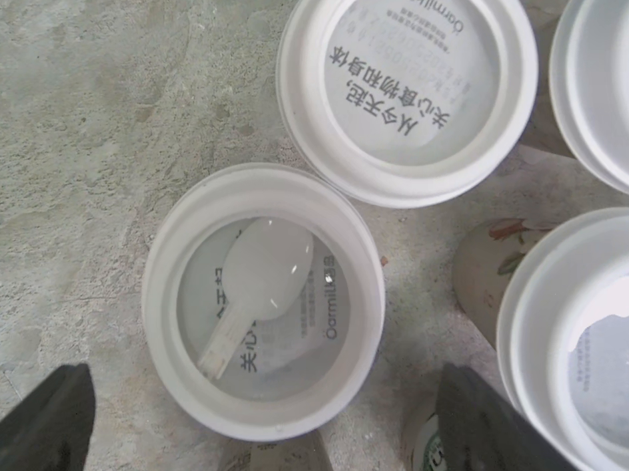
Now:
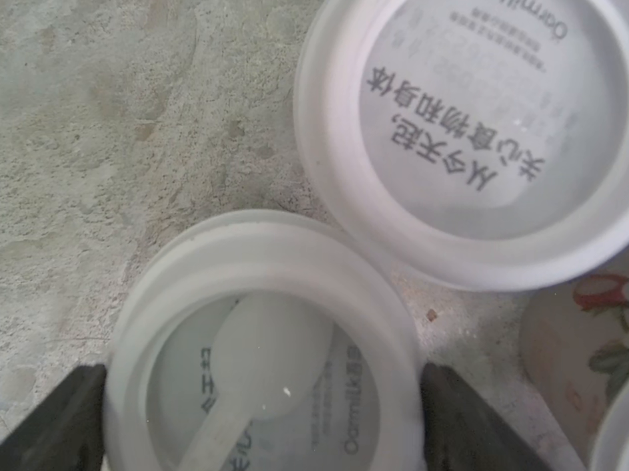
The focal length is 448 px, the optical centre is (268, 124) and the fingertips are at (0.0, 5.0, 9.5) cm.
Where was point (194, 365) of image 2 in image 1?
[210, 282]
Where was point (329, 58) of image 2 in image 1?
[302, 39]
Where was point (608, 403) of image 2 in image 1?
[508, 289]
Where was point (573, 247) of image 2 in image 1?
[468, 164]
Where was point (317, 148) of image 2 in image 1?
[295, 102]
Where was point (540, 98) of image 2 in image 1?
[445, 71]
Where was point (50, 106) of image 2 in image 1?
[59, 93]
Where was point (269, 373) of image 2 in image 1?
[268, 279]
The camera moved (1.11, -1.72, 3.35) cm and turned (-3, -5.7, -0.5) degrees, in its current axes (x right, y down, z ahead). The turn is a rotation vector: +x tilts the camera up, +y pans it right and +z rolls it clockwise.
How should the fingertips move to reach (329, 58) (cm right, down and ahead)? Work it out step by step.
Match in image 1: (302, 39)
Lens distortion: small, but non-square pixels can throw off triangulation
Depth by eye ≈ 8.8 cm
Right of the camera = (x - centre x) * depth / focal length = (329 - 268) * 8.8 / 448 = 1.2 cm
Down from the camera = (y - centre y) * depth / focal length = (58 - 124) * 8.8 / 448 = -1.3 cm
From the fingertips = (right, down, depth) - fingertips = (1.2, -1.3, 8.8) - (0.0, 5.0, 9.5) = (1.2, -6.3, -0.7) cm
Would closing now pinch that exact spot? no
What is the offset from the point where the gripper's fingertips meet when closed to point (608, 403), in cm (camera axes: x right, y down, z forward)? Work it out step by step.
Match in image 1: (508, 289)
Lens distortion: small
Without the rotation = (508, 289) rotated by (3, 5.7, 0.5) degrees = (562, 274)
Parallax in y = 274 - 403 = -129 px
Pixels from centre = 274 - 124 = 150 px
Depth = (focal length * move down - pixels from centre * move ahead) / parallax = (448 * (-1.72) - 150 * 3.35) / (-129) = (-770.56 - 502.5) / (-129) = -1273.06 / (-129) = 9.9 cm
Right of the camera ≈ 7.5 cm
Down from the camera ≈ 5.7 cm
From the fingertips = (right, down, depth) - fingertips = (7.5, 5.7, 9.9) - (0.0, 5.0, 9.5) = (7.5, 0.7, 0.4) cm
Would closing now pinch that exact spot? no
